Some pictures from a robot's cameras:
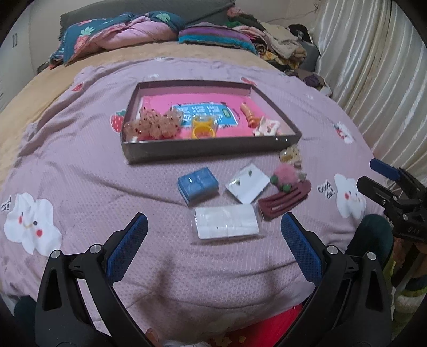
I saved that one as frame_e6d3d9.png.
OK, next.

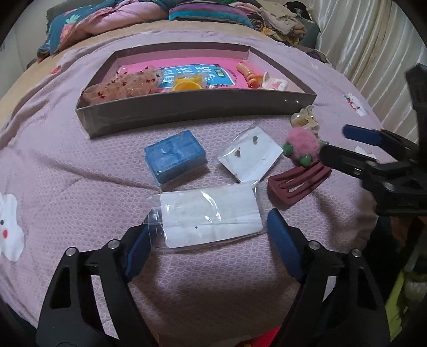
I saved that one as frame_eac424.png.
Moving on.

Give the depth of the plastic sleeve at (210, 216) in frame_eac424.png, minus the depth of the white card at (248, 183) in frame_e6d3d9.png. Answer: -4.4 inches
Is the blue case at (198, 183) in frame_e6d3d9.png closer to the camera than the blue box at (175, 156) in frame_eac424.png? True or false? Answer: false
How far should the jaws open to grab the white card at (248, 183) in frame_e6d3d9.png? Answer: 1.7 inches
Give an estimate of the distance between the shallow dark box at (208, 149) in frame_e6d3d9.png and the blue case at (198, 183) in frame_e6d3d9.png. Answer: 2.5 inches
